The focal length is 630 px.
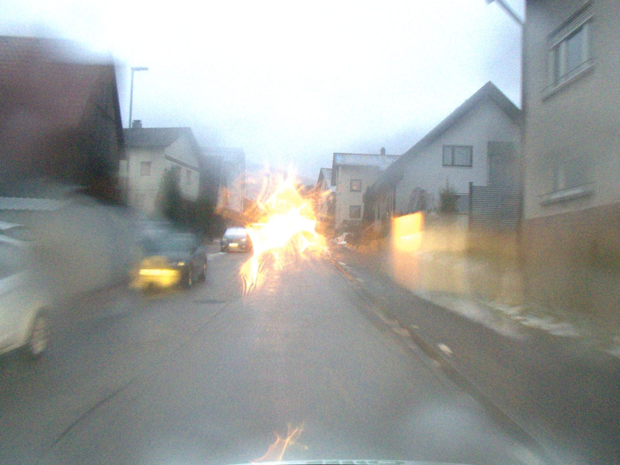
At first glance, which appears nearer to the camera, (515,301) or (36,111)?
(515,301)

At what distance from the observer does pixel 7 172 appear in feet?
66.3

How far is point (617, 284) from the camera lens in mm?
11244

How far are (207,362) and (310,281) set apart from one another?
11.1 metres

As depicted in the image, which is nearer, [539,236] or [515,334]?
[515,334]

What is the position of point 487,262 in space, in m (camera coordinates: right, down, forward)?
(5.22, 0.84, 18.28)

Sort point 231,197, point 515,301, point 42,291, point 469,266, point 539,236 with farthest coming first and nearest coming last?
1. point 231,197
2. point 469,266
3. point 539,236
4. point 515,301
5. point 42,291

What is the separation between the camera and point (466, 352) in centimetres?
727

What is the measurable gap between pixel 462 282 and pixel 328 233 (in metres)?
53.8

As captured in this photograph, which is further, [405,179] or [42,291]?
[405,179]

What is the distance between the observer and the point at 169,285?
1572cm

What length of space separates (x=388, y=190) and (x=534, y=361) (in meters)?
34.5

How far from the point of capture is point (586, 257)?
493 inches

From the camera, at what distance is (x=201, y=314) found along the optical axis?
11.1 meters

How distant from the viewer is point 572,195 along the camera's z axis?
43.7 ft

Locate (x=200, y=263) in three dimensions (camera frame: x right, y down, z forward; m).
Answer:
(-2.78, 0.76, 16.00)

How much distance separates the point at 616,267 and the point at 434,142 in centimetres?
2698

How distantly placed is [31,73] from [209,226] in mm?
31131

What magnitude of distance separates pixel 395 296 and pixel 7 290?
8.33 meters

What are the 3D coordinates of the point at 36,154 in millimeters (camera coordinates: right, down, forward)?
(-8758, -2400, 20228)

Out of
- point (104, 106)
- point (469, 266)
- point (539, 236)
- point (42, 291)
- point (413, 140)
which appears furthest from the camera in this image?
point (413, 140)

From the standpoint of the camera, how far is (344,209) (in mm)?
68682

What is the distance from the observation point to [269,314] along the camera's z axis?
447 inches
